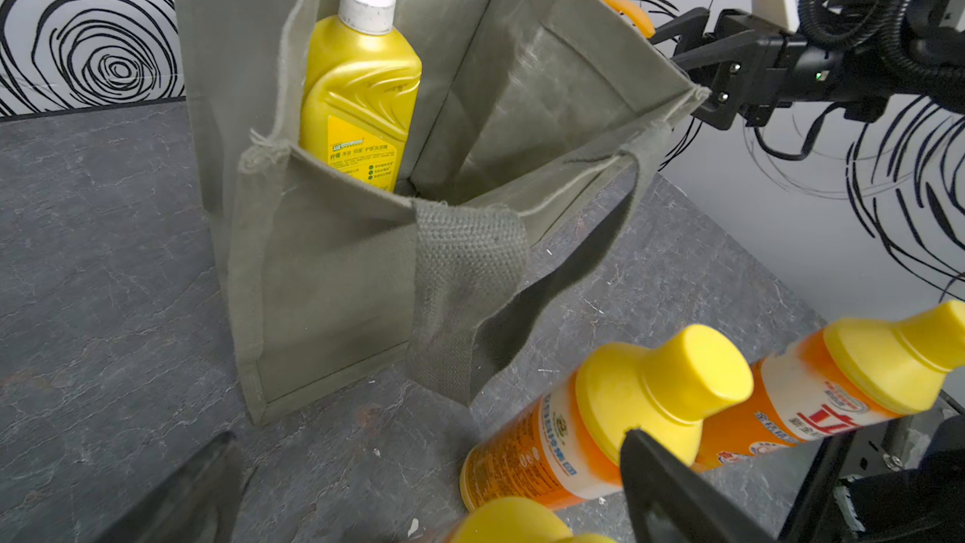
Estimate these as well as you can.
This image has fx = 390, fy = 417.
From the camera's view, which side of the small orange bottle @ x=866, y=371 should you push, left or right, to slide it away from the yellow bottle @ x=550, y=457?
Left.
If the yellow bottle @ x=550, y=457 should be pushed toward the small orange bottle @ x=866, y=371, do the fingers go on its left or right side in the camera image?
Left.
